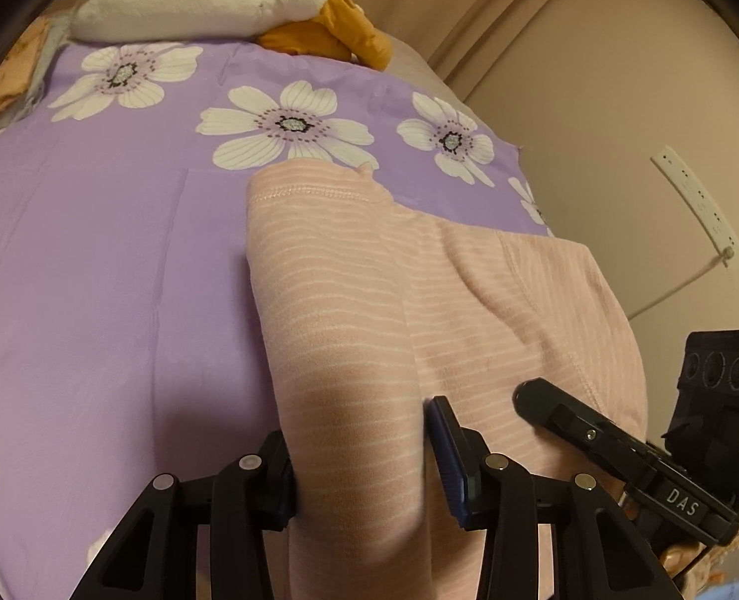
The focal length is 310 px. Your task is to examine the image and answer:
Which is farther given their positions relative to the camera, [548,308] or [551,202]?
[551,202]

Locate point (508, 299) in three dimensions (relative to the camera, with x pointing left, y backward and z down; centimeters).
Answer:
(-6.9, -14.3, -0.1)

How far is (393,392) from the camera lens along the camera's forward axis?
0.299ft

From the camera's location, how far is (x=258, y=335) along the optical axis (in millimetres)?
172

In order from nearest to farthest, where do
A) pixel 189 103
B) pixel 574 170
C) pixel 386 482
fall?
pixel 386 482 → pixel 189 103 → pixel 574 170

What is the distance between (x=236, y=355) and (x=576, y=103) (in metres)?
1.317

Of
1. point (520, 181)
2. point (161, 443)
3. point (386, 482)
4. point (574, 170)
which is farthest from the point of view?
point (574, 170)

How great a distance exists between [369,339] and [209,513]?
0.235 feet

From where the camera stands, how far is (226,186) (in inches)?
9.02

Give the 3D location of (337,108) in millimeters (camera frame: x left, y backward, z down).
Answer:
(51, -421, -308)

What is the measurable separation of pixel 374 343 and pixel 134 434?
0.128m

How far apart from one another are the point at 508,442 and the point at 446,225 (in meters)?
0.119

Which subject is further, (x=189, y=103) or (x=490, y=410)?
(x=189, y=103)

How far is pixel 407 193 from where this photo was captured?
35.7cm

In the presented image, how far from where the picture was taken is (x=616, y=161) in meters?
0.696

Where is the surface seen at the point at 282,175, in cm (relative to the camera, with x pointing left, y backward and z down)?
(4.1, -13.2, -5.9)

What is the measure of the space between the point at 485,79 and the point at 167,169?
153.9cm

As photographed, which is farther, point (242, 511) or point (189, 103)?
point (189, 103)

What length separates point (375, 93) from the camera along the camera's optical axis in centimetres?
43.2

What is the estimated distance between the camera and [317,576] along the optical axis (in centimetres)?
6.3

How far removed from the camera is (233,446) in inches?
5.13

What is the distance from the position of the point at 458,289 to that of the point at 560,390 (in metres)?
0.069

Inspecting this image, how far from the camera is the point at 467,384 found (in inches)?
4.78
